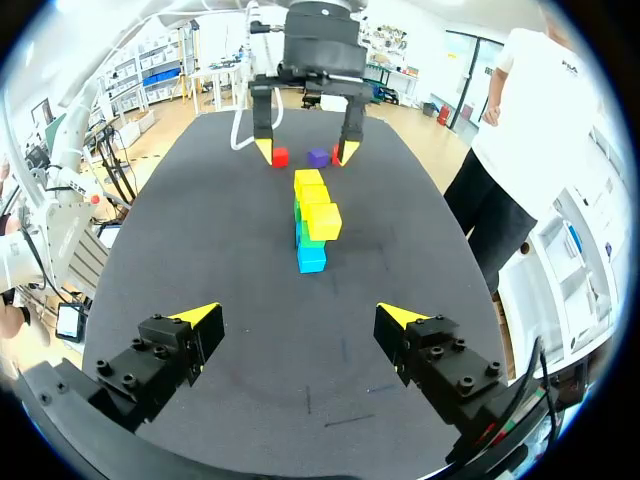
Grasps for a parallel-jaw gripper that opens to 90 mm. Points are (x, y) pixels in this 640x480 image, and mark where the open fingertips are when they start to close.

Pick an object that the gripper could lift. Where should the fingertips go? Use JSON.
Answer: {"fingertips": [[288, 221], [331, 198]]}

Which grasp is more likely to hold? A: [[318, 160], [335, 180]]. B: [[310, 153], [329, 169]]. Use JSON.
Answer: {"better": "B", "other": "finger_hits_object"}

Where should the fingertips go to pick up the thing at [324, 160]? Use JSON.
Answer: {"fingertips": [[306, 153], [322, 171]]}

